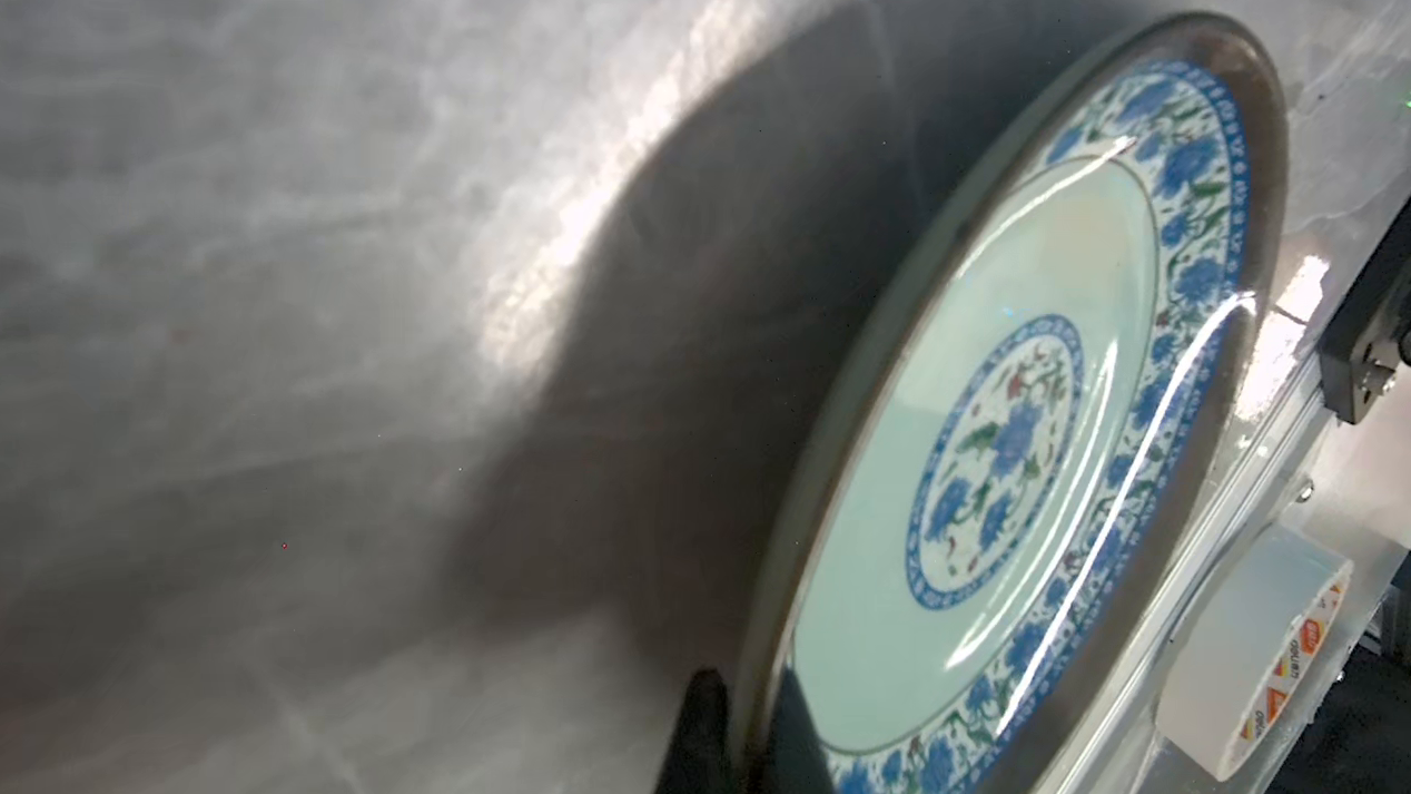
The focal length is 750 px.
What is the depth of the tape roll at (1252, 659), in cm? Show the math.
Real size ≈ 8.7 cm
Edges: (1186, 754), (1312, 544)
Size in the image = √((1312 - 1186)² + (754 - 544)²) = 245 px
Depth = focal length · real size / size in the image = 750 · 8.7 / 245 = 26.6 cm
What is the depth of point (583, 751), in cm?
10.9
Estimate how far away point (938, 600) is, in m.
0.138
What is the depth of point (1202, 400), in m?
0.166
